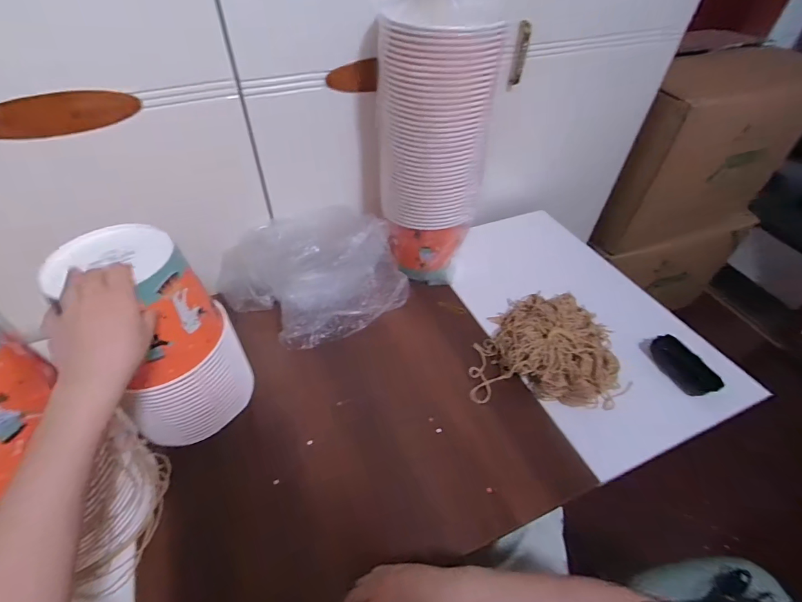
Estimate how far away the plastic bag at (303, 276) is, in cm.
70.1
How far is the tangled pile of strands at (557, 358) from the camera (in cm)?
65.2
